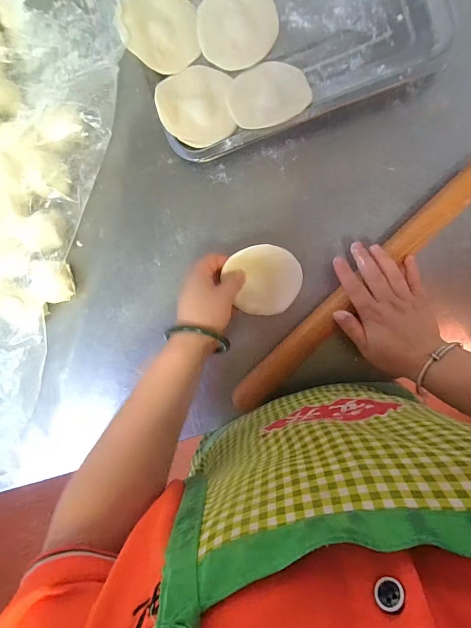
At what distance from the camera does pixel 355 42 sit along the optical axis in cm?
39.3

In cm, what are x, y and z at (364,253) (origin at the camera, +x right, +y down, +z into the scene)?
(14.6, -6.9, 38.5)

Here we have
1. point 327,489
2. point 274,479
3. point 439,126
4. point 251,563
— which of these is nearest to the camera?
point 251,563

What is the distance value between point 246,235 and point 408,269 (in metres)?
0.19

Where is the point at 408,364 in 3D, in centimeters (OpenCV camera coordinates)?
(17.9, 5.2, 35.2)

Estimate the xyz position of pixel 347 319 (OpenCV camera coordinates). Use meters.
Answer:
(0.123, 0.007, 0.375)

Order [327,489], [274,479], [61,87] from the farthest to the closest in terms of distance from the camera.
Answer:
1. [61,87]
2. [274,479]
3. [327,489]

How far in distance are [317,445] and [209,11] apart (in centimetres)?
48.3

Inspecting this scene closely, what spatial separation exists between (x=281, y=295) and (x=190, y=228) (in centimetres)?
14.3

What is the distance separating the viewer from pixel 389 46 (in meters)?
0.39

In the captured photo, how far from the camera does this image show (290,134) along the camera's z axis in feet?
1.36

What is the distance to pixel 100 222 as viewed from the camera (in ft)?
1.44

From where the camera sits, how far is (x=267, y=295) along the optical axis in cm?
40.4

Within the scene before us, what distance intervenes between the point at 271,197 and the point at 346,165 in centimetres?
9.7

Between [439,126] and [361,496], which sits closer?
[361,496]

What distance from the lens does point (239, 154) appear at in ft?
1.37

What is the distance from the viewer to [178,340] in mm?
324

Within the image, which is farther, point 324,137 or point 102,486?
point 324,137

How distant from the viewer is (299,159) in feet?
1.36

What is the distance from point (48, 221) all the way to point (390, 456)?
41.3cm

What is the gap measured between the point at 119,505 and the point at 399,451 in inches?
8.36

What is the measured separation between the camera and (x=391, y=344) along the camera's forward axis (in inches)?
14.09
